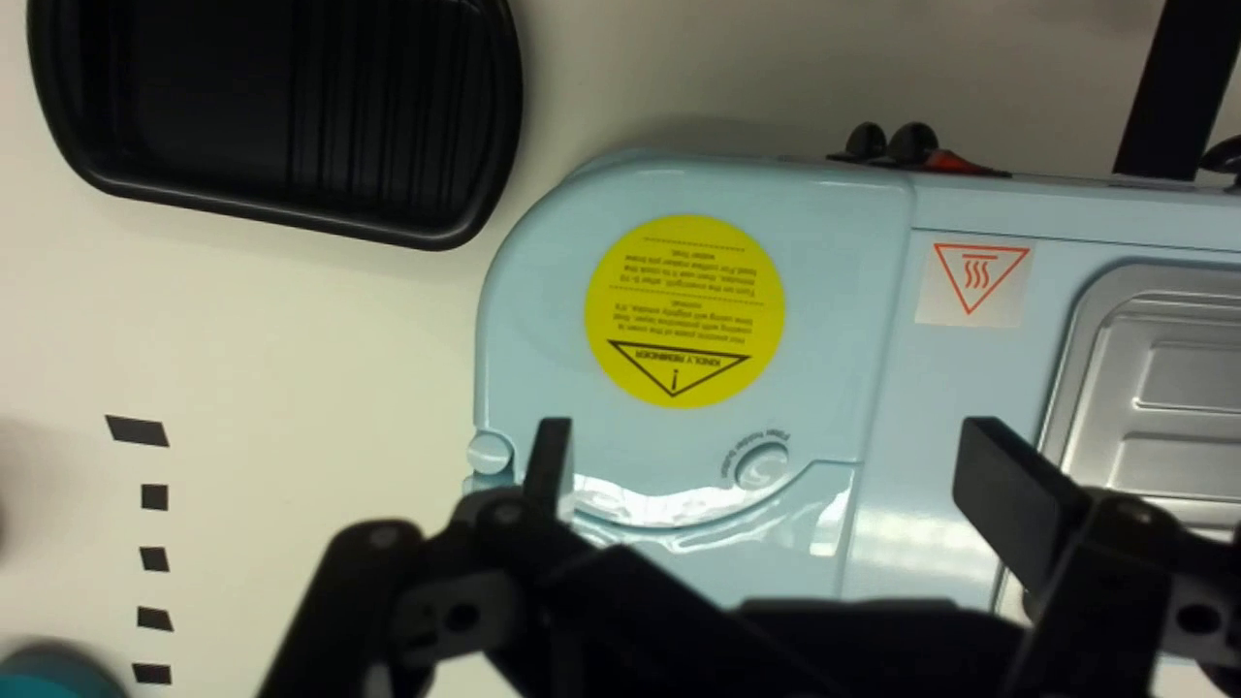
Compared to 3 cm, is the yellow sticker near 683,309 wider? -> Yes.
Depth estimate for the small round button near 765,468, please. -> Around 24.8 cm.
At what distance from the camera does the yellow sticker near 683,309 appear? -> Around 23.2 cm.
